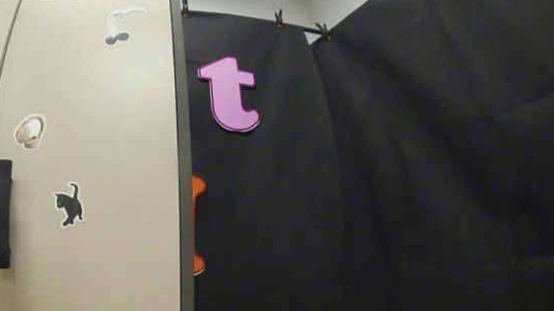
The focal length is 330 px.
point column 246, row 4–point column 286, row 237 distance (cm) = 151.9
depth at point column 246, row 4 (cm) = 174.7
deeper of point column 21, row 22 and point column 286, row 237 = point column 286, row 237
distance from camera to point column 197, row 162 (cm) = 91.4
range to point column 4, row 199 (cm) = 27.2
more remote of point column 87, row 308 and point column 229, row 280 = point column 229, row 280
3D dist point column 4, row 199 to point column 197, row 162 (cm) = 64.8
